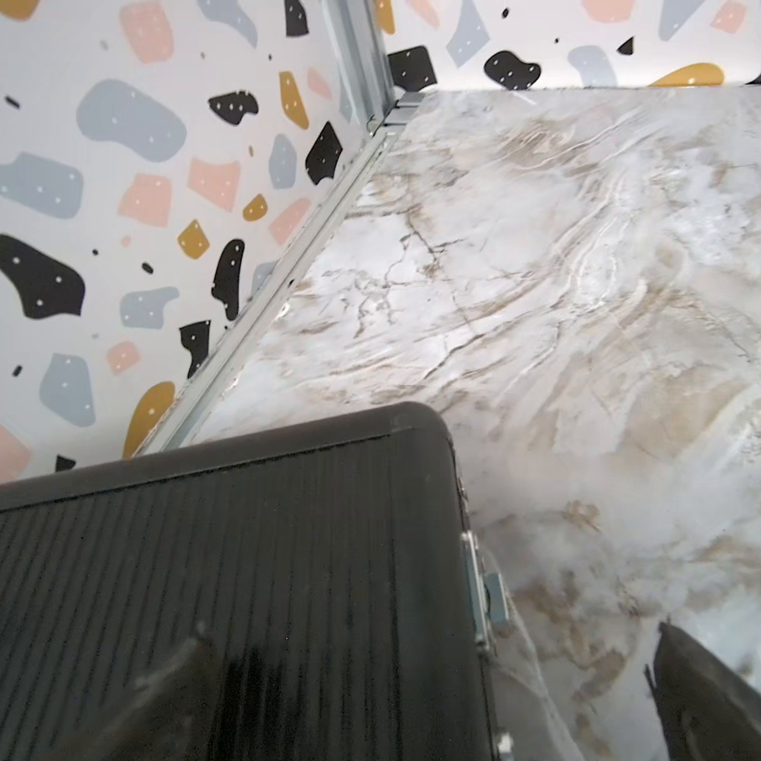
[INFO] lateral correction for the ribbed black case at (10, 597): left
